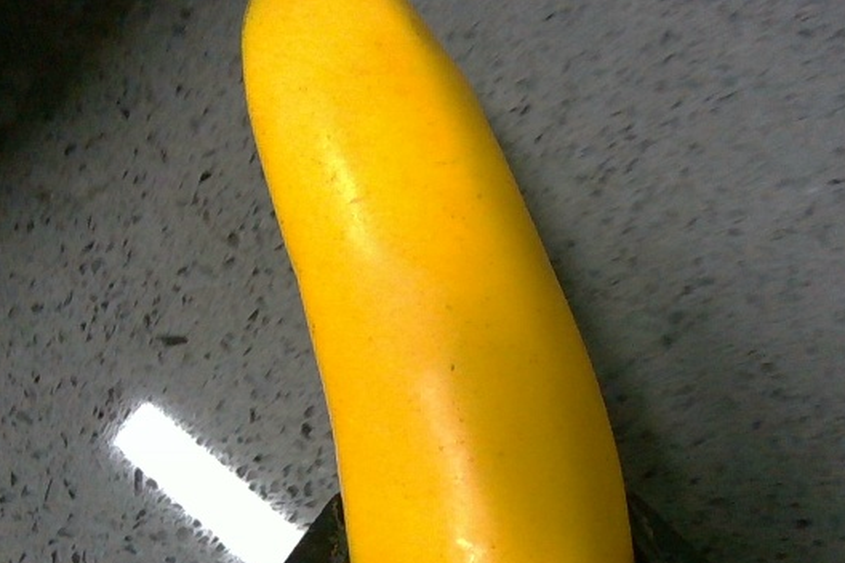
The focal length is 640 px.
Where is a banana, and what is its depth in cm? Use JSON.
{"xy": [436, 391], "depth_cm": 7.7}
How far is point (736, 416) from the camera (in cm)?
12.4
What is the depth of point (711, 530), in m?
0.121
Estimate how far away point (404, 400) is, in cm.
7.8
